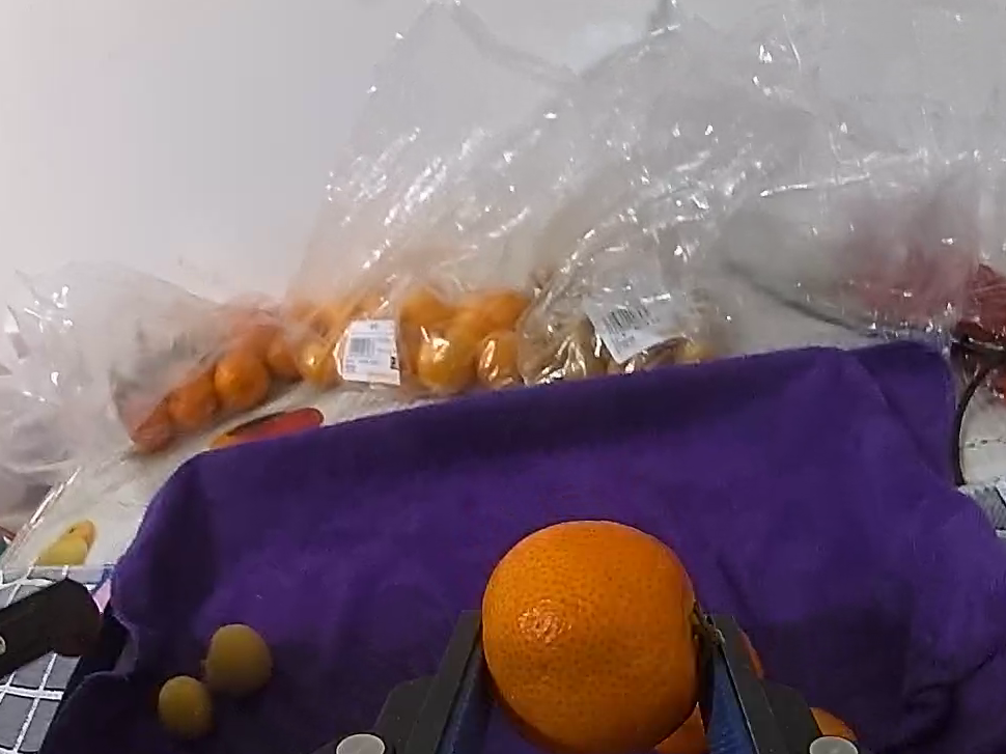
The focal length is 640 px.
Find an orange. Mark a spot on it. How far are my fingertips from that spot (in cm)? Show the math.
Where the fingertips would meet: at (602, 645), depth ≈ 12.9 cm
Orange: at (587, 611), depth ≈ 9.6 cm
Forward = object depth − fingertip depth = 9.6 − 12.9 = -3.3 cm
Right of the fingertips ≈ -0.3 cm
Down from the fingertips ≈ -1.5 cm
Straight-line distance = √(forward² + right² + down²) = √((-3.3)² + (-0.3)² + (-1.5)²) = 3.6 cm
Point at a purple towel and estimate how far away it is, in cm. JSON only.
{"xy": [812, 512], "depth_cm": 23.1}
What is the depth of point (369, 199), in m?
0.338
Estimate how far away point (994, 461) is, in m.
0.237
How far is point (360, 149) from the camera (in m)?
0.318
